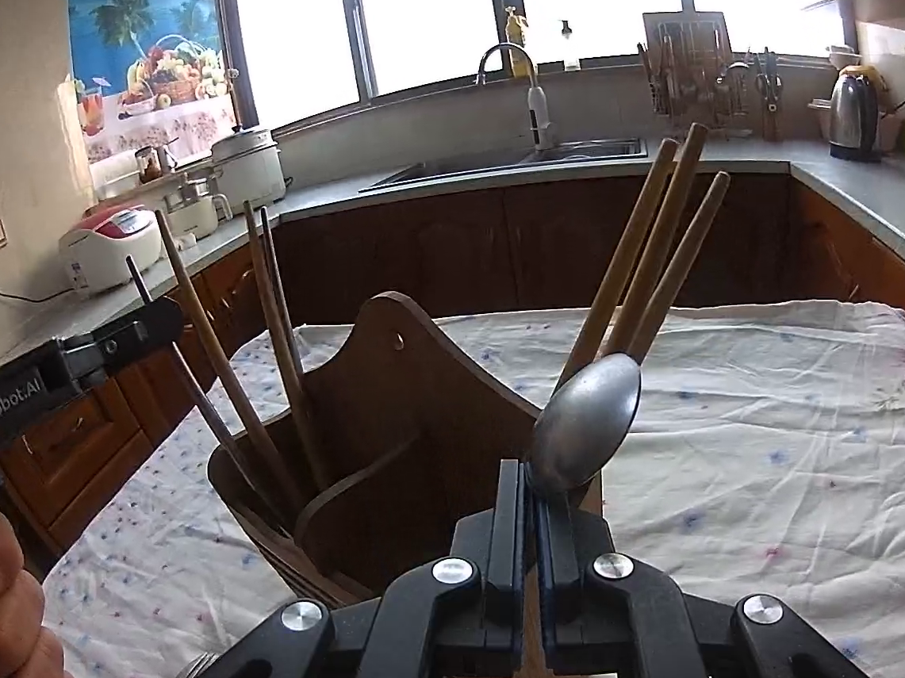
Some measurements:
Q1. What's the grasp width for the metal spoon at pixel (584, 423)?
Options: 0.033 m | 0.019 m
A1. 0.019 m

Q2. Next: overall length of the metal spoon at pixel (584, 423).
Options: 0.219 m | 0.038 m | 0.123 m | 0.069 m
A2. 0.038 m

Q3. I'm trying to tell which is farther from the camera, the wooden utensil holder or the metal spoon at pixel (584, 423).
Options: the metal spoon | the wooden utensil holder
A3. the wooden utensil holder

